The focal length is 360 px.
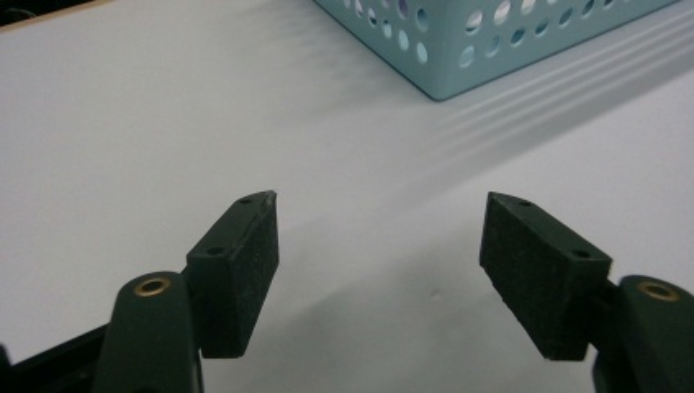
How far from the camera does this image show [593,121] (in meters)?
0.17

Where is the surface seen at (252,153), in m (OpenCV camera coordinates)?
(-0.045, -0.021, 0.169)

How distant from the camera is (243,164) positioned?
0.540ft

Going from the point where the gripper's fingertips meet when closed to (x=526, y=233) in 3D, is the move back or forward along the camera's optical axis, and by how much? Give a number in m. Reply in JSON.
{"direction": "back", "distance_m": 0.035}

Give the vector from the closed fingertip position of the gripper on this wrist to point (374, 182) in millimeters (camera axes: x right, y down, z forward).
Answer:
(2, -14, 39)

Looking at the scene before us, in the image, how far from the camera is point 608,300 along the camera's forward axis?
2.60 inches

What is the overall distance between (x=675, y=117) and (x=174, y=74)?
26.5cm

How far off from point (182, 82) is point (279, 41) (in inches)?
2.59

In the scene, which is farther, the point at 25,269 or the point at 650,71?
the point at 650,71

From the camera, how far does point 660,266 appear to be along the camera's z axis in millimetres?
120

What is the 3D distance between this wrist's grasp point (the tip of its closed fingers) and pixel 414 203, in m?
0.04

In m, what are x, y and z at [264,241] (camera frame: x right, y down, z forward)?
(-0.021, 0.011, 0.089)

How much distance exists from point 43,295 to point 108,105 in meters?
0.12

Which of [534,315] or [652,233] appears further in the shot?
[652,233]

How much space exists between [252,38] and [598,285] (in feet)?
0.77

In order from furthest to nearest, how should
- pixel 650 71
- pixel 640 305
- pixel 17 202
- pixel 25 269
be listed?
pixel 650 71 → pixel 17 202 → pixel 25 269 → pixel 640 305

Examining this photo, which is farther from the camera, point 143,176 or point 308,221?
point 143,176

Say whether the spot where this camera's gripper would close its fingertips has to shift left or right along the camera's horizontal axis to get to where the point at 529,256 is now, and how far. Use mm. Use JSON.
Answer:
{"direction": "right", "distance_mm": 31}

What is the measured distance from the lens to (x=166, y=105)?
198 millimetres

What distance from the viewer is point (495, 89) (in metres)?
0.18

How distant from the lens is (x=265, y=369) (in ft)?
0.36

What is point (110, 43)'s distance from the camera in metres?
0.25

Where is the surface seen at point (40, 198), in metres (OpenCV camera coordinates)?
(-0.141, 0.001, 0.162)

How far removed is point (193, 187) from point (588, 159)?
17.3cm

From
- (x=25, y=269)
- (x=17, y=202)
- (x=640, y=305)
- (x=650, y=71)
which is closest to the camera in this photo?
(x=640, y=305)

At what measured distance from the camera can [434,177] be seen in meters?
0.15

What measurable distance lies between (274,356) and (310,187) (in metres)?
0.07
